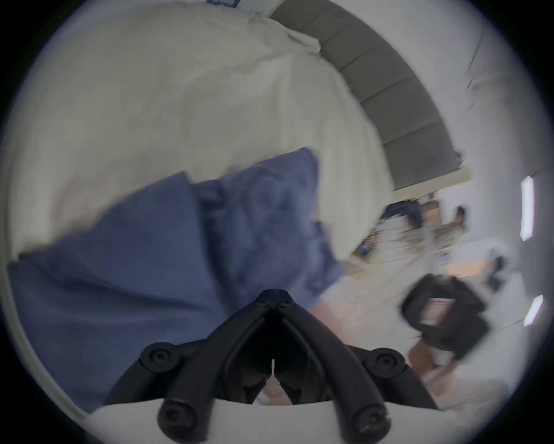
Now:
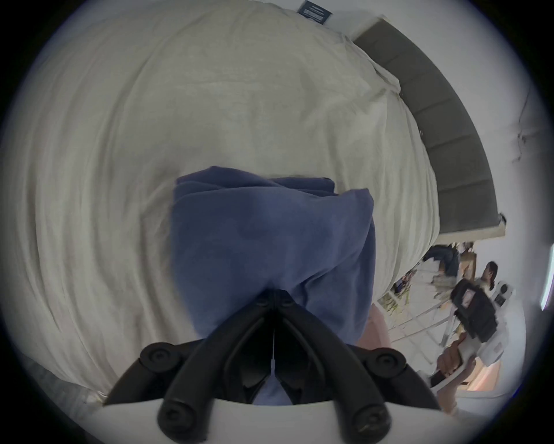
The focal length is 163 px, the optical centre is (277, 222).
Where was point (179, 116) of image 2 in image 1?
out of view
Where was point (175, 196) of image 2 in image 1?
moved
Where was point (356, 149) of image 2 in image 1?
[229, 116]
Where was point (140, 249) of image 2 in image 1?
moved
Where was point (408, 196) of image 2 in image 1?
[334, 156]
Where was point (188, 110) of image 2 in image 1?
out of view
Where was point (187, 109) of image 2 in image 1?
out of view
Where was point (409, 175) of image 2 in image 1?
[333, 133]
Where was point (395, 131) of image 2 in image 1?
[307, 89]
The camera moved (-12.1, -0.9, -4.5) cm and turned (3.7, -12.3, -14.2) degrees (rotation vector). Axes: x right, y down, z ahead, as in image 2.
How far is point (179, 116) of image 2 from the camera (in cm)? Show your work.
Same point in image 1: out of view, so can't triangulate
Depth by eye ~ 12.2 cm
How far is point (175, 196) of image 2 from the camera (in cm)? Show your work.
Same point in image 1: it moved, so can't triangulate
Depth by eye ~ 11.5 cm
